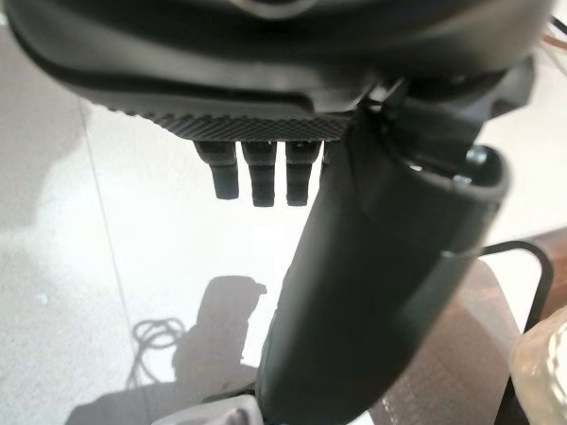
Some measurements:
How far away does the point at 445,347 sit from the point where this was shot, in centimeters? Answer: 55.9 cm.
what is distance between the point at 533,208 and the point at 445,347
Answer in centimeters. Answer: 48.2 cm.
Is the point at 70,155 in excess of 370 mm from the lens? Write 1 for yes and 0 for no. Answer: 1
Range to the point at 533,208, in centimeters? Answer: 77.3 cm.
